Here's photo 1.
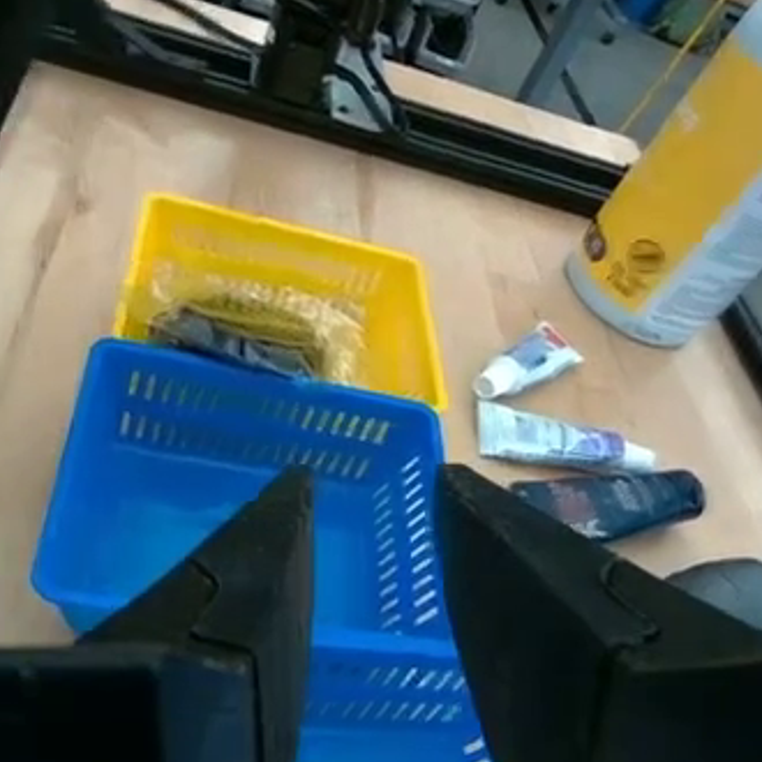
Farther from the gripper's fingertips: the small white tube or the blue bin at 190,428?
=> small white tube
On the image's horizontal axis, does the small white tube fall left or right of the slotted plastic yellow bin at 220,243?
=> right
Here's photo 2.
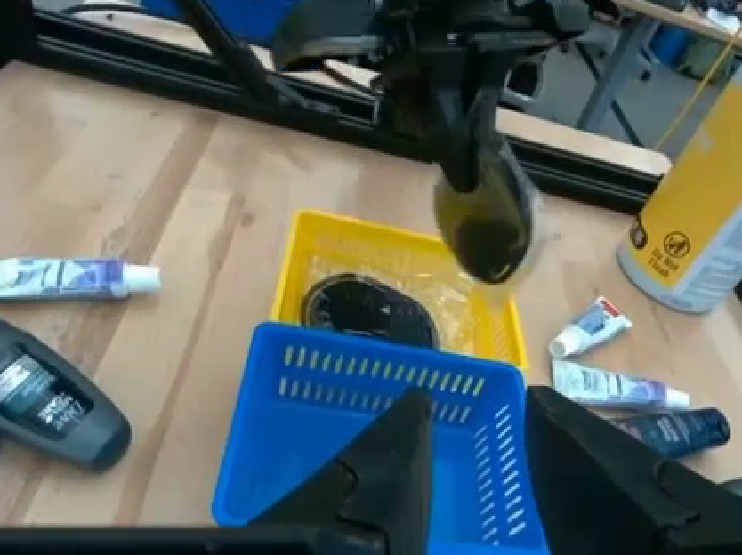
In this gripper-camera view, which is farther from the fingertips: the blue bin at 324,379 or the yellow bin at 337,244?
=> yellow bin
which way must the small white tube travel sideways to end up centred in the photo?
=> left
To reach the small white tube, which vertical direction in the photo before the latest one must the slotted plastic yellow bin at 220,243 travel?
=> down
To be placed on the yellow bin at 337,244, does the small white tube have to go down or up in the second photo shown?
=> up
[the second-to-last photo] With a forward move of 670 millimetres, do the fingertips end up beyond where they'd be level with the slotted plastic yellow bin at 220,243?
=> yes
